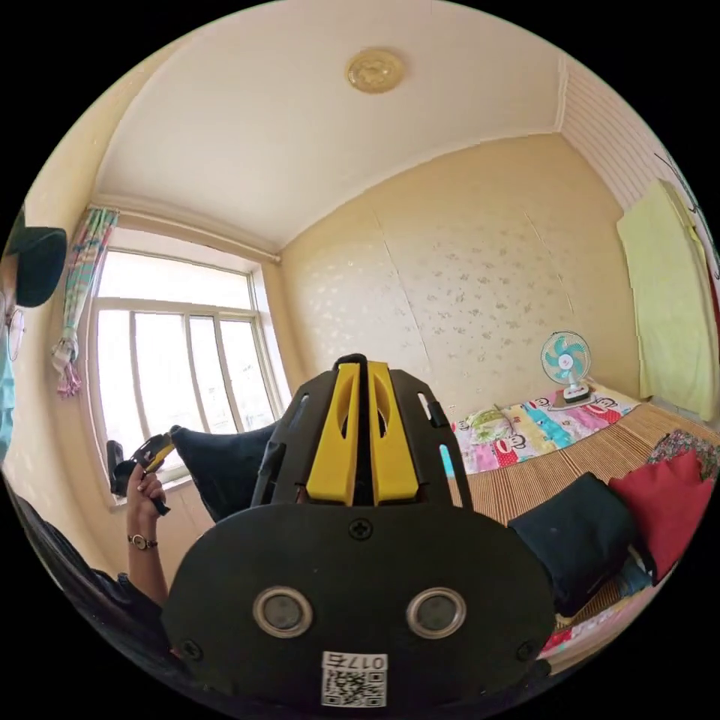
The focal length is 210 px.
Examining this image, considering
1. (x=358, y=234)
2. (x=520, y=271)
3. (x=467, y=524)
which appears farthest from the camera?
(x=358, y=234)

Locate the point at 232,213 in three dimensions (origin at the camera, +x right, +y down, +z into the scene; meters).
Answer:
(-1.298, -1.581, 1.545)

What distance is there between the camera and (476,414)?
144.9 cm

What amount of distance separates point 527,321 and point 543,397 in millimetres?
611

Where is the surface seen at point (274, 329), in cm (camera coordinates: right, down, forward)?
(-90.3, -42.0, 210.0)

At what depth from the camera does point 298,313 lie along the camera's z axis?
2.262 metres

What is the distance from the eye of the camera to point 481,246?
1.382 metres

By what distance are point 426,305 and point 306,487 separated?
1791 mm

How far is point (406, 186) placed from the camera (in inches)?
61.59

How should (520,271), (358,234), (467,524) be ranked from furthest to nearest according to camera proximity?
(358,234)
(520,271)
(467,524)

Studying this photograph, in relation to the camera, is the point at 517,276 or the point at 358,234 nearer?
the point at 517,276

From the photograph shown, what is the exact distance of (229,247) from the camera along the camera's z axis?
5.719 ft

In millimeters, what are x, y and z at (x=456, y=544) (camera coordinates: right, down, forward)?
(25, 45, 39)

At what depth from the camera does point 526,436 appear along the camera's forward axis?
967mm

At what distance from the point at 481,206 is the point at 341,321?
1.705m

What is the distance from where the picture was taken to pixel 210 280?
5.817 feet

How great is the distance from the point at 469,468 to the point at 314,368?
1.729 m

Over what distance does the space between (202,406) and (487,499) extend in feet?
6.425

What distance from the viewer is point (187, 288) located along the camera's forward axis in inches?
60.34

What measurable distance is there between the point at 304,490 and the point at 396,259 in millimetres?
1982

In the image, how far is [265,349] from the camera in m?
2.061

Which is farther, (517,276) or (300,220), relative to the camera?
(300,220)
